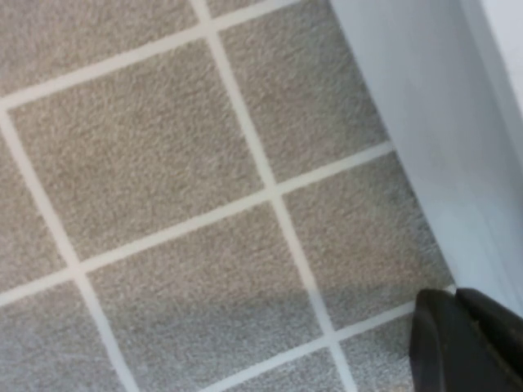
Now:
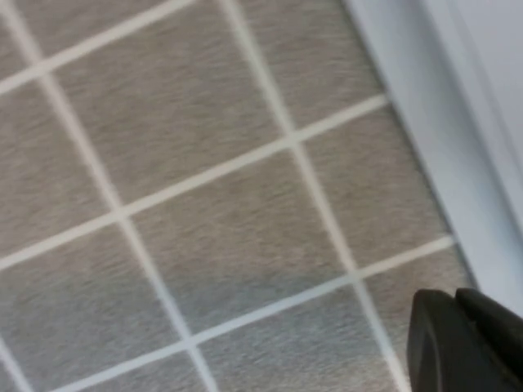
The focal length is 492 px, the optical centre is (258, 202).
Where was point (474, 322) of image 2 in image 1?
on the gripper
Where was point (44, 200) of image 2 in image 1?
out of view
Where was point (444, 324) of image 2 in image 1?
on the gripper
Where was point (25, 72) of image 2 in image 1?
out of view
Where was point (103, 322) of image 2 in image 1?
out of view
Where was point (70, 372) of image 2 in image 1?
out of view
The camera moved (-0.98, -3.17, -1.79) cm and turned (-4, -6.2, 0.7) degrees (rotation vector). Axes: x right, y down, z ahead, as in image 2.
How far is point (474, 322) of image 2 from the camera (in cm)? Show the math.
Match in image 1: it moves with the camera, so can't triangulate
Depth ≈ 9.4 cm
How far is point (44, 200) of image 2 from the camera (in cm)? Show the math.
Match in image 1: out of view, so can't triangulate
Depth ≈ 15.7 cm
